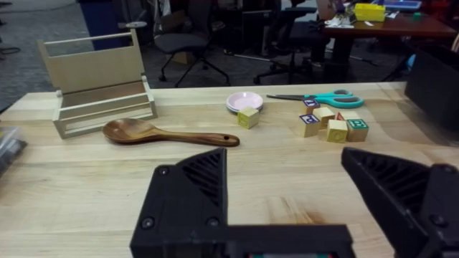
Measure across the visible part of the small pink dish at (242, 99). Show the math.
Real span ≈ 7.9 cm
Edge pixels: (226, 101), (262, 101)
Apparent span = 262 - 226 = 36 px
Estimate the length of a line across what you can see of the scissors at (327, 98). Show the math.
Real span ≈ 16.9 cm
Edge pixels: (285, 98), (362, 98)
Apparent span = 362 - 285 = 77 px
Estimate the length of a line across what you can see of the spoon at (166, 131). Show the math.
Real span ≈ 23.4 cm
Edge pixels: (102, 129), (226, 134)
Apparent span = sqrt((226 - 102)^2 + (134 - 129)^2) = 124 px
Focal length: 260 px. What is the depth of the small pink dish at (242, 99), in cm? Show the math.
Depth = focal length * real span / apparent span = 260 * 7.9 / 36 = 57.1 cm
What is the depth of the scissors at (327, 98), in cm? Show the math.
Depth = focal length * real span / apparent span = 260 * 16.9 / 77 = 57.1 cm
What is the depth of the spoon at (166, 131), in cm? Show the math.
Depth = focal length * real span / apparent span = 260 * 23.4 / 124 = 49.1 cm
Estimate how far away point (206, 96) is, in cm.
63.1
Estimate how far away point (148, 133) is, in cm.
48.3
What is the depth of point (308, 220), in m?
0.343
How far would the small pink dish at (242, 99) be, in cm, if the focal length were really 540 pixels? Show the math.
Depth = focal length * real span / apparent span = 540 * 7.9 / 36 = 118.5 cm
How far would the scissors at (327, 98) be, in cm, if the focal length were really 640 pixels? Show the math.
Depth = focal length * real span / apparent span = 640 * 16.9 / 77 = 140.5 cm
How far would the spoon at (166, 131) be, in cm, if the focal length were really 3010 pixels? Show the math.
Depth = focal length * real span / apparent span = 3010 * 23.4 / 124 = 568.0 cm
